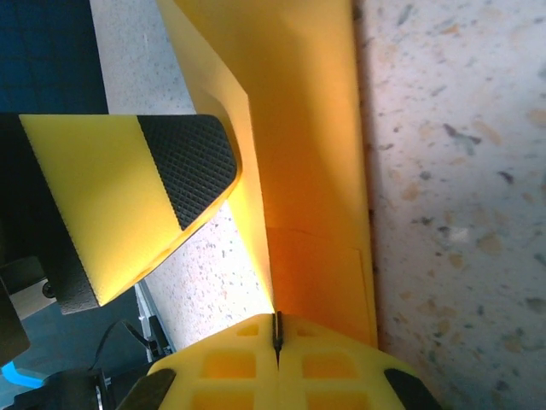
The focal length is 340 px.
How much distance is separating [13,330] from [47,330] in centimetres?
64.2

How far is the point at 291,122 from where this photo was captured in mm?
81

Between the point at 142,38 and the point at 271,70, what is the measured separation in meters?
0.198

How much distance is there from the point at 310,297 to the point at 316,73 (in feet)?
0.183

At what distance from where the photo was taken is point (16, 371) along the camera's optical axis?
22.78 inches

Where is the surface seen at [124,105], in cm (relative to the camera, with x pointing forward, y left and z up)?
(36.2, 16.3, 11.2)

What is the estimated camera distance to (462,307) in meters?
0.059

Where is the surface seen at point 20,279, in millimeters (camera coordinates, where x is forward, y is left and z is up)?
(99, 76, -21)

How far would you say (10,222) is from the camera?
9.3cm

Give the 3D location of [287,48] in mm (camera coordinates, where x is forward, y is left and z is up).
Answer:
(78, -3, 38)

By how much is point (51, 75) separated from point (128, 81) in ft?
0.945

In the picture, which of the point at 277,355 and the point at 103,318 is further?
the point at 103,318

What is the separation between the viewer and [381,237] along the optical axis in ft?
0.238

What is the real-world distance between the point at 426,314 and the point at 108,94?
0.532 meters

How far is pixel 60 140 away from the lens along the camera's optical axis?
8.3 cm

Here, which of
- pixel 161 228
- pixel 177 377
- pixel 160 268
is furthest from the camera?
pixel 160 268

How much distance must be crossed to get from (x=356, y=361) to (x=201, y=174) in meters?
0.051

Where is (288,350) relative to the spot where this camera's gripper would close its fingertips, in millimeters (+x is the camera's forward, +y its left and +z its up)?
(-24, -2, 5)

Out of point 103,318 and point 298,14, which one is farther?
point 103,318

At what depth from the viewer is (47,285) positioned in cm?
10.7

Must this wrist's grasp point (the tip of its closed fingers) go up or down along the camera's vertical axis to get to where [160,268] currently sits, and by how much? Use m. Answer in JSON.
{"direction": "down", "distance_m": 0.028}

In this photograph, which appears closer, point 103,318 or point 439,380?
point 439,380

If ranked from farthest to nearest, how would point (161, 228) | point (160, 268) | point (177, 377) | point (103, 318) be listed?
point (103, 318) → point (160, 268) → point (161, 228) → point (177, 377)

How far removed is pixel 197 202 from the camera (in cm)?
7.9

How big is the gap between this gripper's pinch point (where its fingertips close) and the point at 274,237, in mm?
27

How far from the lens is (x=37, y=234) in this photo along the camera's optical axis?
3.62 inches

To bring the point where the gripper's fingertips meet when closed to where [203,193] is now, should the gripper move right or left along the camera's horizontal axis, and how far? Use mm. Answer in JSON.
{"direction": "left", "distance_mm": 18}
